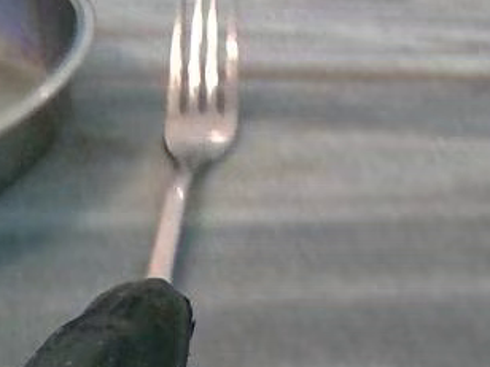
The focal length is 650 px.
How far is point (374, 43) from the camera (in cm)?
22.6
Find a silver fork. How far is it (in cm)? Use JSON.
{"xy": [201, 126], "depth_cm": 18.7}
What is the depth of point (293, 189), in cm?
17.0
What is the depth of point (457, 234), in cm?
16.0
